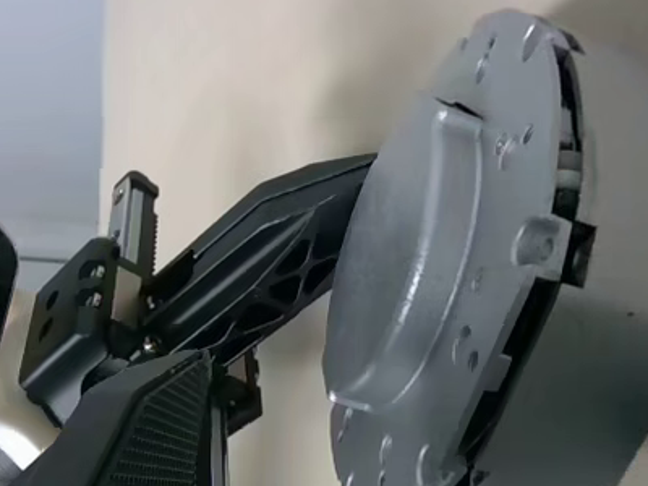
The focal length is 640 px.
Which one is less deep in the scene, point (397, 149) or point (530, 201)? -> Closer: point (530, 201)
Which of point (611, 0) and point (216, 331) is the camera farther from? -> Point (216, 331) is further.
point (464, 467) vs point (225, 391), which is further away -> It would be point (225, 391).
how far point (285, 198) from point (397, 149) -> About 4.2 cm, straight-line.
